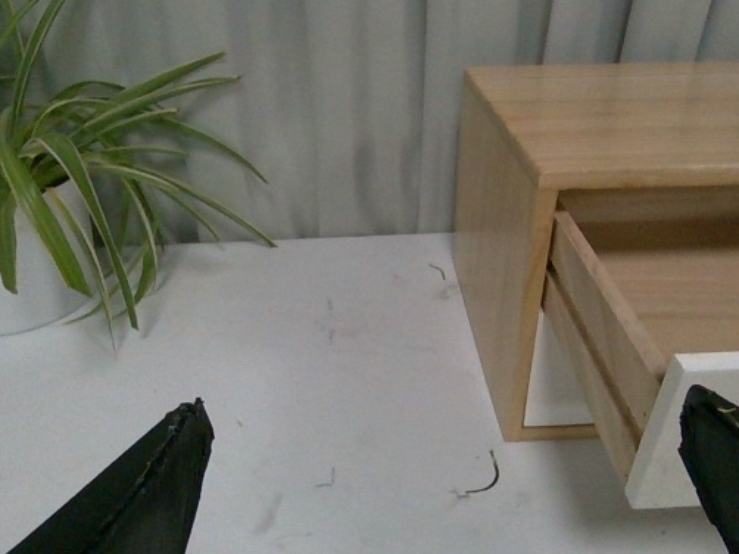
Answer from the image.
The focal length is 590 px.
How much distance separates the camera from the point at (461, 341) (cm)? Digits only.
51.6

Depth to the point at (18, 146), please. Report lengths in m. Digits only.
0.527

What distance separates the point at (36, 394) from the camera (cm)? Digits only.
47.2

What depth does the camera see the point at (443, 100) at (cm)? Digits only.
58.3

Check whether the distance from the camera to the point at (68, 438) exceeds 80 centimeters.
No

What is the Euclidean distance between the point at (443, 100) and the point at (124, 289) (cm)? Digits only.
34.7

